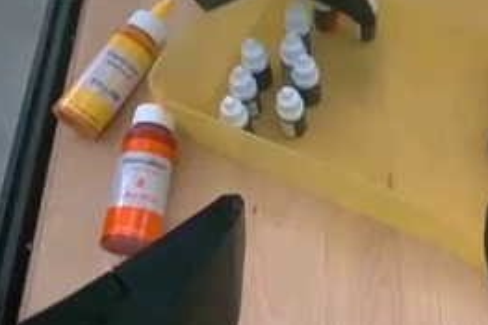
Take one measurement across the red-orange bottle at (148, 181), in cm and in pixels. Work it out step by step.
True size ≈ 3.3 cm
Edges: (116, 175), (170, 186)
Size in the image = √((170 − 116)² + (186 − 175)²) = 55 px
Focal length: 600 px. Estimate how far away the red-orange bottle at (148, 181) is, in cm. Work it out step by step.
Distance = focal length × true size / size in the image = 600 × 3.3 / 55 = 36.0 cm
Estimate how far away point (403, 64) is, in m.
0.433
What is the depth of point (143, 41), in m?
0.428
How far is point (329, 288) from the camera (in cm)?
36.1
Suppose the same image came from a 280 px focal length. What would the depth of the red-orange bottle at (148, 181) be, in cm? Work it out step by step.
Distance = focal length × true size / size in the image = 280 × 3.3 / 55 = 16.8 cm
